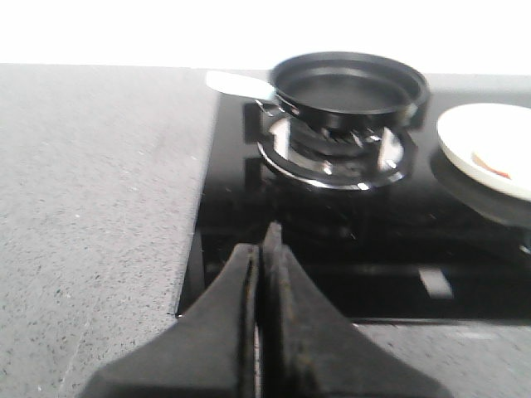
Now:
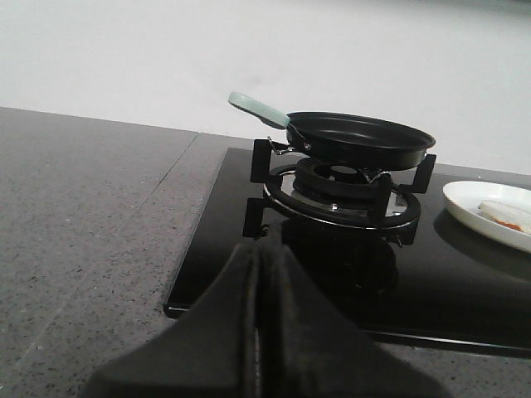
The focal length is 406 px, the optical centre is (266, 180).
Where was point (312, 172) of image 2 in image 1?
[305, 128]
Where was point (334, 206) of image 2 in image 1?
[328, 164]
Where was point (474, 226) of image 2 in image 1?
[466, 171]
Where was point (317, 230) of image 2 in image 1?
[311, 197]
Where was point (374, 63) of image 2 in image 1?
out of view
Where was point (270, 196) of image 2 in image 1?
[265, 156]
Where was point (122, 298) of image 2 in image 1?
[138, 304]
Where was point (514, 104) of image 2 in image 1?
out of view
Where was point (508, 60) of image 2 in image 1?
out of view
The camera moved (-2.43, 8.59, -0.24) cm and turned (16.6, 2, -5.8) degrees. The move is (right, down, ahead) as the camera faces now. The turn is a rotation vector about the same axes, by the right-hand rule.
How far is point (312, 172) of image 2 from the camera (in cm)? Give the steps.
Same point in image 1: (305, 128)
Lens distortion: small
With the camera's turn undone = (305, 128) rotated by (-16.6, -2, 5.8) degrees = (290, 250)
Disparity in y = 250 - 172 = 78 px
Pixels from centre = 250 - 180 = 70 px
Depth = (focal length * move down - pixels from centre * move ahead) / disparity = (406 * 8.59 - 70 * (-0.24)) / 78 = (3487.54 - (-16.8)) / 78 = 3504.34 / 78 = 44.9 cm
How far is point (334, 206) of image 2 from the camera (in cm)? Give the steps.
Same point in image 1: (328, 164)
Lens distortion: small
With the camera's turn undone = (328, 164) rotated by (-16.6, -2, 5.8) degrees = (311, 289)
Disparity in y = 289 - 206 = 83 px
Pixels from centre = 289 - 180 = 109 px
Depth = (focal length * move down - pixels from centre * move ahead) / disparity = (406 * 8.59 - 109 * (-0.24)) / 83 = (3487.54 - (-26.16)) / 83 = 3513.7 / 83 = 42.3 cm
